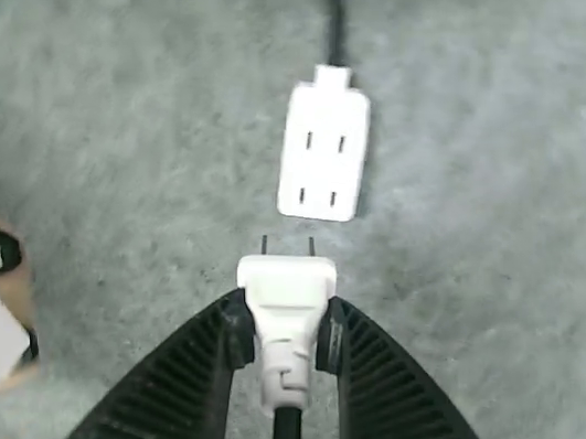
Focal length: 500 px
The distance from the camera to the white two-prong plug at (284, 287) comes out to 128 millimetres.
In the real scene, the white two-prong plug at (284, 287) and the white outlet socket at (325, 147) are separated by 93 millimetres, point to point.
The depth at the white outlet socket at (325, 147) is 206 millimetres.
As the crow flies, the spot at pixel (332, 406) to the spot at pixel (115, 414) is 204 millimetres.
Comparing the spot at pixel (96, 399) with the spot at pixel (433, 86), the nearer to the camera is the spot at pixel (433, 86).
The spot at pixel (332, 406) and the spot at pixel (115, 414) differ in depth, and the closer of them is the spot at pixel (115, 414).
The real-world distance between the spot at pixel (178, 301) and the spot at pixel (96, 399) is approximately 77 millimetres.
